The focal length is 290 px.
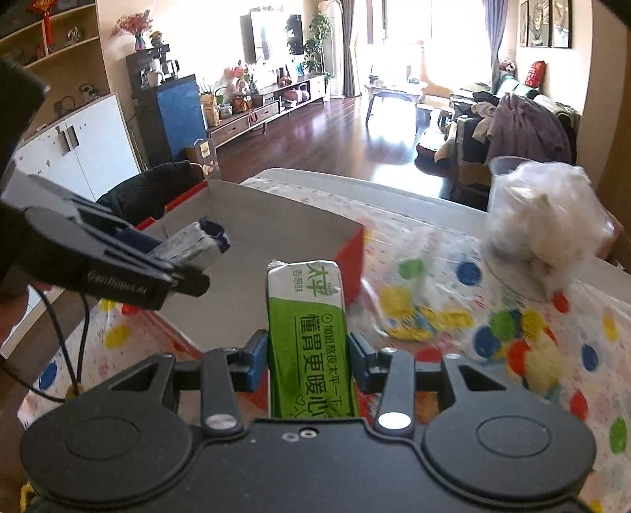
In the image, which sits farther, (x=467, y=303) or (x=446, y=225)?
(x=446, y=225)

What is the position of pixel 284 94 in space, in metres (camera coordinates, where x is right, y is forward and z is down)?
(-0.309, 3.135, -2.135)

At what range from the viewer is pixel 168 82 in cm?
165.4

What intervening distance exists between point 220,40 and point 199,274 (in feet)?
10.388

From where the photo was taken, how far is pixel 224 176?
2.357 metres

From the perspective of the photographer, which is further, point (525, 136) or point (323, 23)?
point (323, 23)

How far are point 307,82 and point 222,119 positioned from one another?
1.623 metres

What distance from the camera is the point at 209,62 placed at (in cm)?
222.9

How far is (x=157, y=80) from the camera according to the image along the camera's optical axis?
1625mm

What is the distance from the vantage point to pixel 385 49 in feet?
11.264

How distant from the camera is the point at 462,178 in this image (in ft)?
5.672

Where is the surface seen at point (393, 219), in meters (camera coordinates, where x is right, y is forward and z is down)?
(0.151, 0.509, -0.089)

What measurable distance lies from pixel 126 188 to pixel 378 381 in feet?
2.519

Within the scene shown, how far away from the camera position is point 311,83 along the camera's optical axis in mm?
3440

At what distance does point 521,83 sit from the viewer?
6.863 feet

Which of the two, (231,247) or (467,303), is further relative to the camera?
(231,247)

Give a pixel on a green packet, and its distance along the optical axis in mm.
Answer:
[307,315], 148 mm

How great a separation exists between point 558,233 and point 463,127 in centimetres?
159.8
